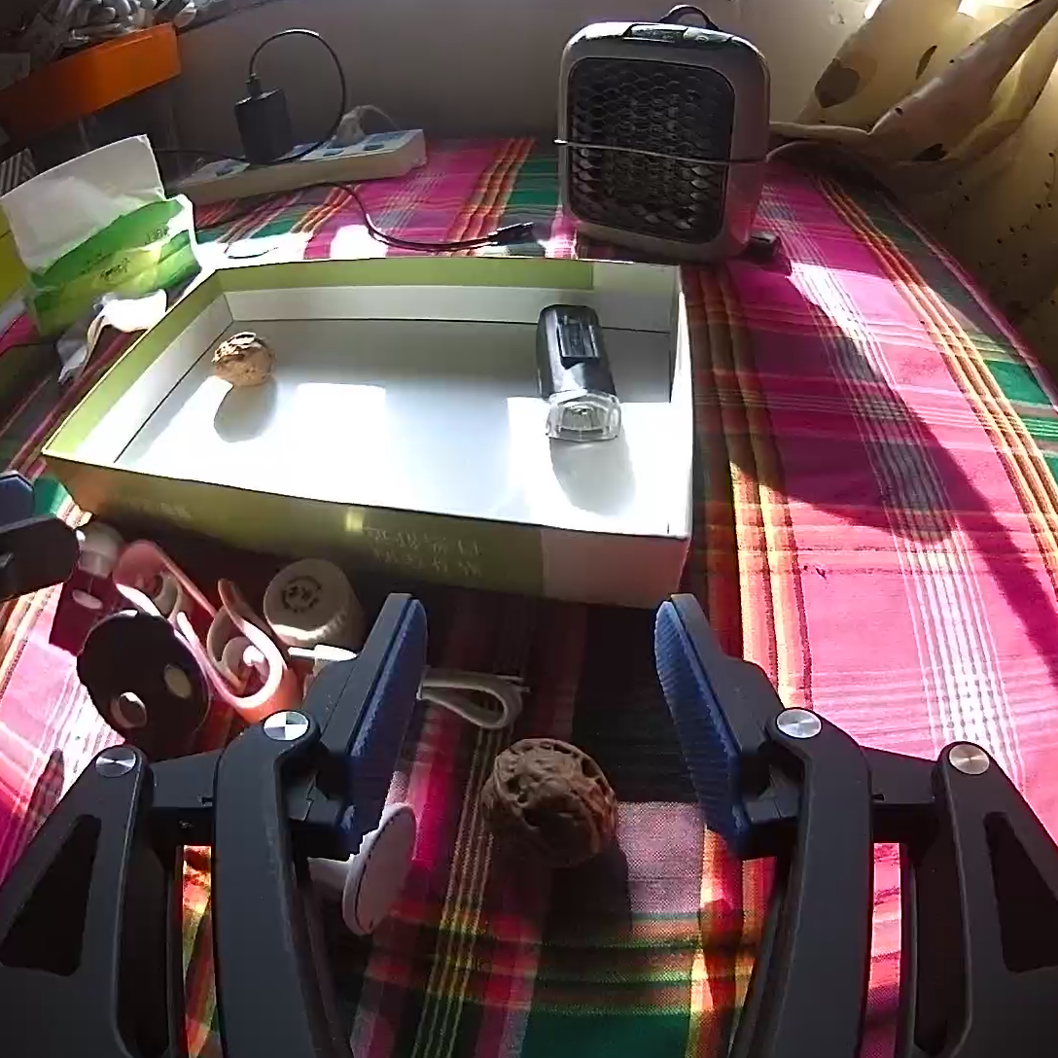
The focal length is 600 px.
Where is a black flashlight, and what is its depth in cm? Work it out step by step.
Pixel: (576, 370)
Endpoints: (540, 378), (609, 369)
Size in the image = sqrt((609 - 540)^2 + (378 - 369)^2) = 70 px
Real size: about 2.5 cm
Distance from the camera = focal length * real size / size in the image = 600 * 2.5 / 70 = 21.4 cm
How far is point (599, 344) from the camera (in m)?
0.23
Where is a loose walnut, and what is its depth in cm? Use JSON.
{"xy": [549, 797], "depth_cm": 10.9}
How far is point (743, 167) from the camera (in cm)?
26.4
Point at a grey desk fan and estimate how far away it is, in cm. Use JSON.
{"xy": [660, 142], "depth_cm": 27.3}
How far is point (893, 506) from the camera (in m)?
0.19
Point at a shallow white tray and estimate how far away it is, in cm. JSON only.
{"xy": [441, 532], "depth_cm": 15.6}
